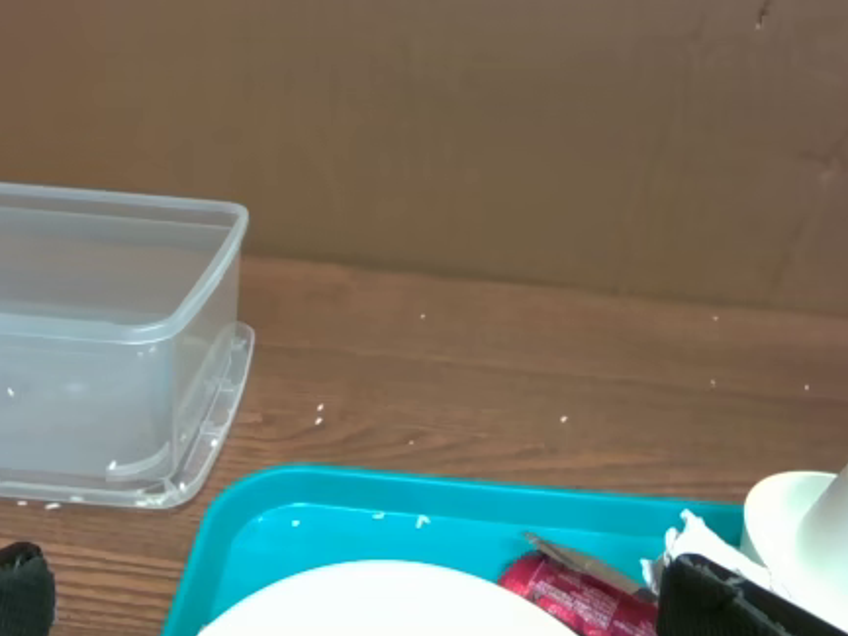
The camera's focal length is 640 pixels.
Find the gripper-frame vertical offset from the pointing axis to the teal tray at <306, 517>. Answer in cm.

down 14.8 centimeters

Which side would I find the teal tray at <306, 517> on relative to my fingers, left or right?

left

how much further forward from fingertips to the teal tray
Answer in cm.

roughly 18.7 centimeters

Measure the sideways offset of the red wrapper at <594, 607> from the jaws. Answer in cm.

right 10.4 centimeters

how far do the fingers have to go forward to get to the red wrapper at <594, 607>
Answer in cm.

roughly 12.9 centimeters

